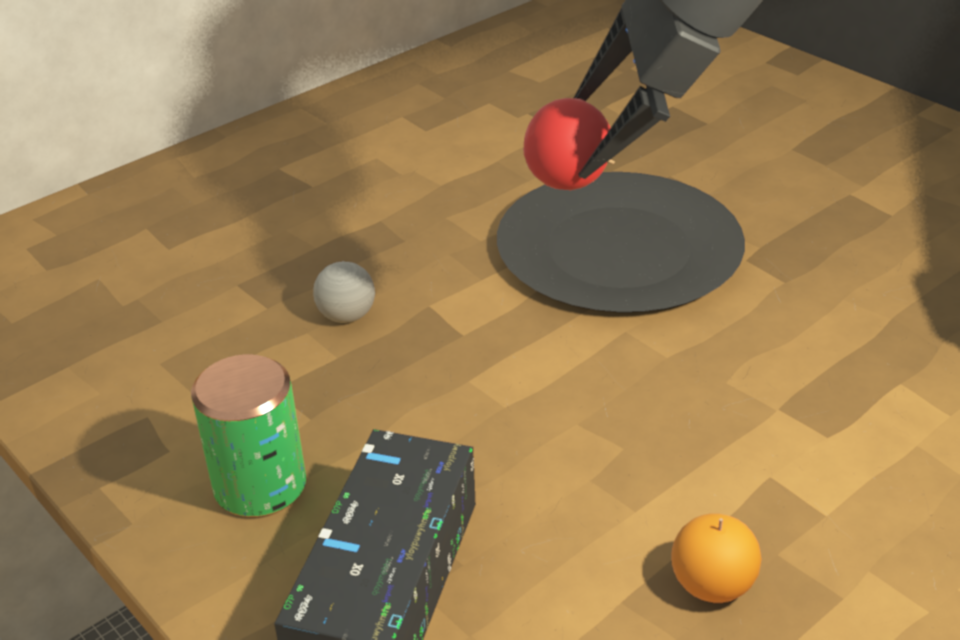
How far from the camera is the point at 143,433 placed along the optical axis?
104.5cm

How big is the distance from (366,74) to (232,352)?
1.808 feet

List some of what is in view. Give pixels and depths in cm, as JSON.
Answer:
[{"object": "can", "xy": [249, 434], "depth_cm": 90.8}, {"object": "ball", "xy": [344, 292], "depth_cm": 111.9}]

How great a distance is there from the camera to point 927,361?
3.576 ft

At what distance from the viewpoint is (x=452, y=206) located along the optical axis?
4.296ft

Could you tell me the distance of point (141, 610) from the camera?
2.952 feet

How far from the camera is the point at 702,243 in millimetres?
1229

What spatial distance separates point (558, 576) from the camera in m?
0.91

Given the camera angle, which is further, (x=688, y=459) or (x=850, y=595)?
(x=688, y=459)

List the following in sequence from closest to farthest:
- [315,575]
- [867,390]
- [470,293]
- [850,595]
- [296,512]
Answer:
[315,575] < [850,595] < [296,512] < [867,390] < [470,293]

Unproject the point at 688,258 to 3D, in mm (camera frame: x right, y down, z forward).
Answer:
(205, -60, 1216)

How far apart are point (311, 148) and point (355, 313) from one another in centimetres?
35.0

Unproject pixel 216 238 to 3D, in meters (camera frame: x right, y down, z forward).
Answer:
(-0.271, -0.084, 1.274)

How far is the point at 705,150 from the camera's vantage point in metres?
1.39

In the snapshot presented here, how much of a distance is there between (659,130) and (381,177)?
327 millimetres

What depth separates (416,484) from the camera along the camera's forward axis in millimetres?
900

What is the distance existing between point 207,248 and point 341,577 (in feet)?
1.73

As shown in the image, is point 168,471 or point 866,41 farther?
point 866,41
